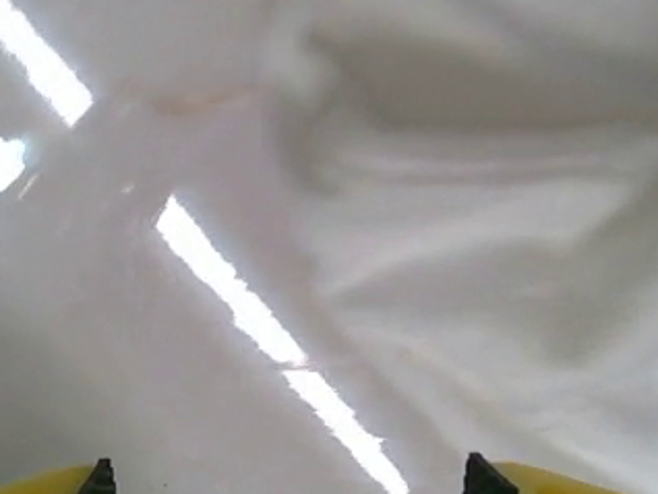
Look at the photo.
Prompt: What depth would a depth sensor at the camera report for the surface at <520, 294> (cm)? Round it. Leave out the unit.
Response: 19

Prompt: What depth does the camera see the surface at <634, 306> at (cm)? Round it. Leave out the unit.
Response: 19

Prompt: Which is at a greater distance from the camera, the surface at <220, 391> or the surface at <416, 102>?
Response: surface at <220, 391>

Prompt: How far away does the surface at <325, 44> sit from the point where this was shot (cm)? Round it. Leave out the unit.
Response: 16

Prompt: is the surface at <123, 422> further away than 13 cm from cam
Response: yes

Prompt: Distance of the surface at <325, 44> relative to the surface at <123, 422> (cm)? Round it. Leave out the unit.
Response: 11

Prompt: What's the depth to the surface at <15, 50> (cm)? Round it. Leave out the unit.
Response: 16

